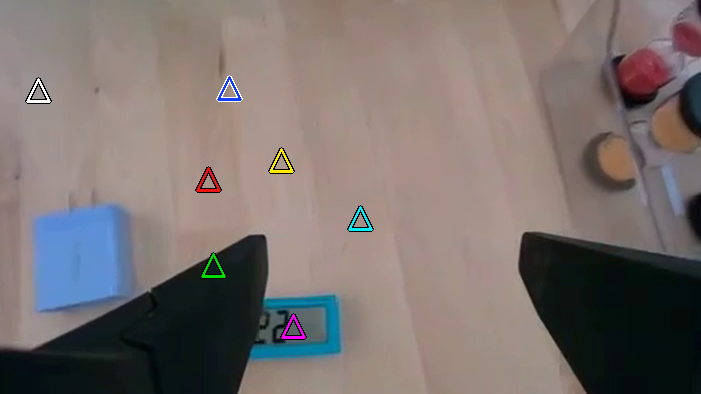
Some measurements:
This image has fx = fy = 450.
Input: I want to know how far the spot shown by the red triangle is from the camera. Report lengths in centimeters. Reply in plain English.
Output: Roughly 31.0 centimeters from the viewpoint.
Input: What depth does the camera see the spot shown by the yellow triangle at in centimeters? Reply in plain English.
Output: Approximately 31.9 centimeters.
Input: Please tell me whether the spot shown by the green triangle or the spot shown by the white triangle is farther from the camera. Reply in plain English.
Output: My answer is the spot shown by the white triangle.
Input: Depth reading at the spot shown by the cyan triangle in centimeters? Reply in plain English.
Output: The depth is 31.5 centimeters.
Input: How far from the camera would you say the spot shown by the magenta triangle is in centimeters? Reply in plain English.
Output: That's 28.0 centimeters.
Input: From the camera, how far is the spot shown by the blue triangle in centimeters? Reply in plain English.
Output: 32.9 centimeters.
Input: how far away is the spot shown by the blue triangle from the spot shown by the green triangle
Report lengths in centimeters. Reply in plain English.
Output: It comes to 26.6 centimeters.
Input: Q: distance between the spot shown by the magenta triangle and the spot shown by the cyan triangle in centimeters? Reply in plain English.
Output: Roughly 8.4 centimeters in a straight line.
